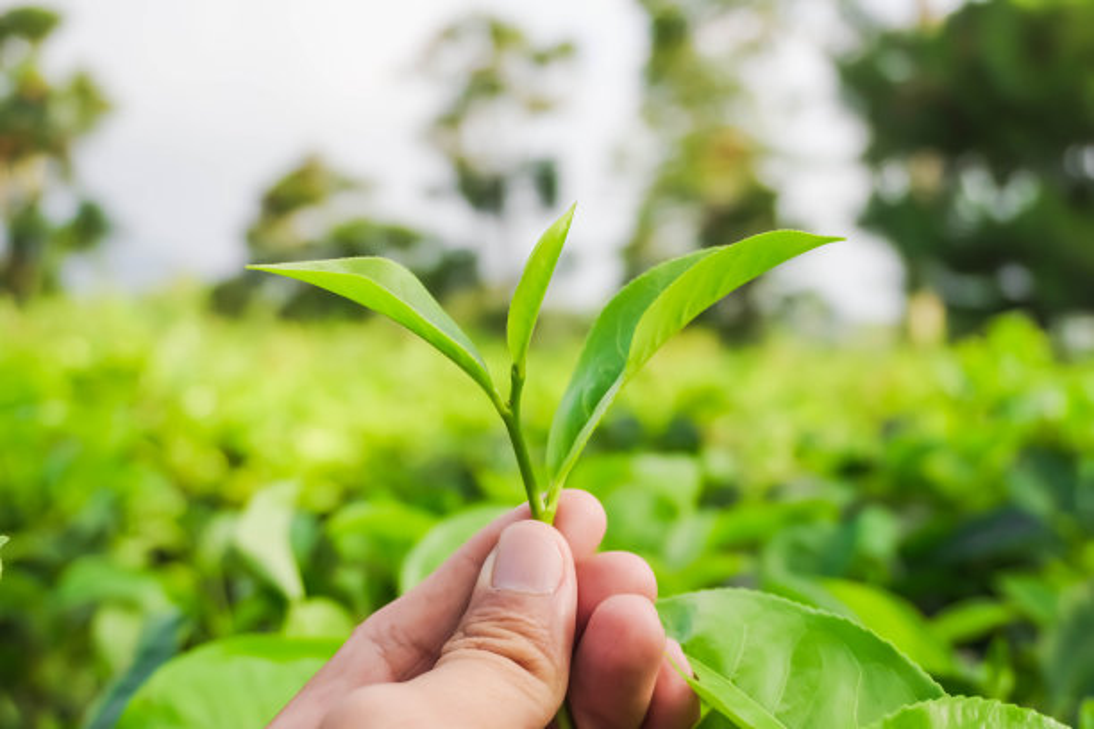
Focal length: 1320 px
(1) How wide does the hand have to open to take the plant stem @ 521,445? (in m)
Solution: 0.003 m.
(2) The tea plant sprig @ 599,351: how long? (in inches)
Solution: 4.7 in.
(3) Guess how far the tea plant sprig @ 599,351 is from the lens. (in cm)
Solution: 29.8 cm.
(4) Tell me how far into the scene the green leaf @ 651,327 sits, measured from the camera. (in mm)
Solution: 277 mm.
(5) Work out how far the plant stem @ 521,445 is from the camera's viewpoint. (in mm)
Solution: 265 mm.
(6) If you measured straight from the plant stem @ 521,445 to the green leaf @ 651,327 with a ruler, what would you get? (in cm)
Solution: 3.8 cm.
